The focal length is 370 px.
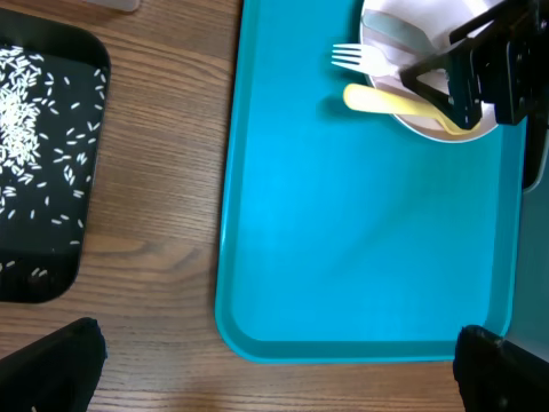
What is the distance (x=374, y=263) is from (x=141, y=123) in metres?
0.241

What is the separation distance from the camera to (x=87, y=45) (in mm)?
260

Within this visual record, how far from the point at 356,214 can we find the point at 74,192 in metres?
0.237

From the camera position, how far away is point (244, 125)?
0.315 metres

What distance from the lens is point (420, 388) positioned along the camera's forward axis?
14.43 inches

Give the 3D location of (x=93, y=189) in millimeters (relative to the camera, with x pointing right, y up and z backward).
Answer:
(-140, 13, -289)

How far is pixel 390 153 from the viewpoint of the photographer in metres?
0.355

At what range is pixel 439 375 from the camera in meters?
0.373

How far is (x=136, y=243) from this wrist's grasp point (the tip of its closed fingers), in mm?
231

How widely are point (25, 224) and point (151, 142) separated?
0.361 feet

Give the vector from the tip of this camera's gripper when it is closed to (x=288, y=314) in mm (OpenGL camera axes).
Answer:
(12, -62, -234)

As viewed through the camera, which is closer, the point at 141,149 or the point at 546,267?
the point at 141,149

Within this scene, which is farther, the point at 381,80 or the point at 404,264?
the point at 404,264

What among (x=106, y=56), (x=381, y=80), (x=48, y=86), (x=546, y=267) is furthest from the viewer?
(x=546, y=267)

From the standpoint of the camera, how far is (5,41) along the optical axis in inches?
10.55

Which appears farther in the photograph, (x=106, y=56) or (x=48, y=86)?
(x=48, y=86)

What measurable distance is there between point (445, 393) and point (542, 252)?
0.565ft

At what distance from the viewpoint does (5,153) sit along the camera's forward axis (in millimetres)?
271

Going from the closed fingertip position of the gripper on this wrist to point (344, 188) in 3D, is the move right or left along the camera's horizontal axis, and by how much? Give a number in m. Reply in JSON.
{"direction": "right", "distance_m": 0.064}

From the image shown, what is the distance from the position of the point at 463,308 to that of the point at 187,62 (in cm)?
35.6

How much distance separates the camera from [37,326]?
279mm

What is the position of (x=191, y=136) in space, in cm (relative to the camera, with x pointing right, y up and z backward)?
(-6.8, 5.7, -30.8)

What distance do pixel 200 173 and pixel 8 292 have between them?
163 mm

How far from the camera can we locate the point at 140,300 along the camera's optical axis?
298 mm

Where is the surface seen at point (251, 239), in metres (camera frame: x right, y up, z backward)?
(-0.020, -0.029, -0.319)

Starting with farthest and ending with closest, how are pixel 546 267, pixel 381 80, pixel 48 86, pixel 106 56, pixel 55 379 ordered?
pixel 546 267
pixel 381 80
pixel 48 86
pixel 106 56
pixel 55 379

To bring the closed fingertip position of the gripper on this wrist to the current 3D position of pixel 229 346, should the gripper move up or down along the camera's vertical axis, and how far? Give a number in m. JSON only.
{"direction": "down", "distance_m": 0.080}
